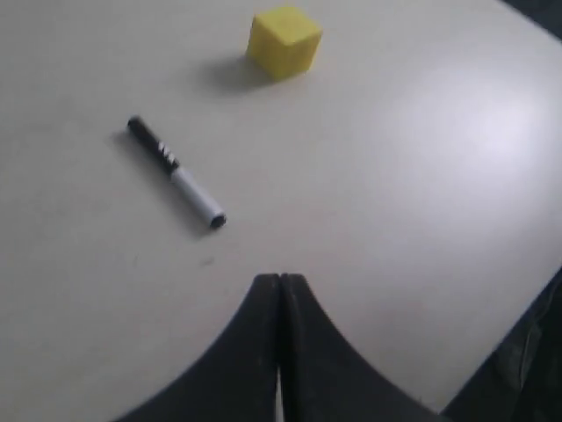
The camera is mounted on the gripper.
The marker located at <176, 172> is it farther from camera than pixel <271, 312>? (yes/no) yes
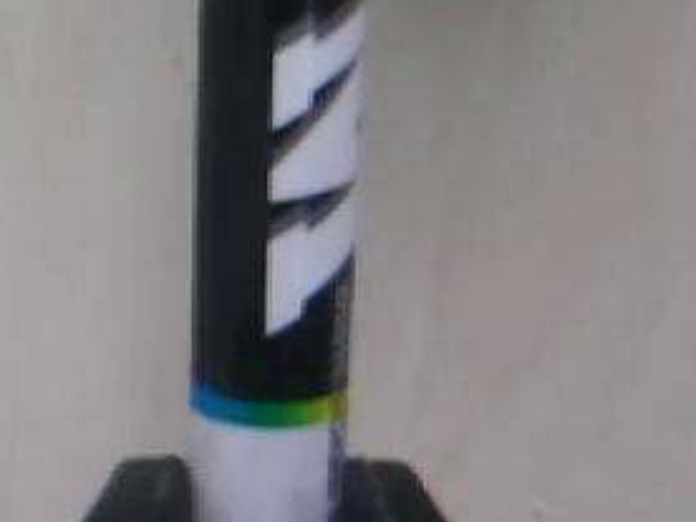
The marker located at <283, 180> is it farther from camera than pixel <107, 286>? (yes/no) no
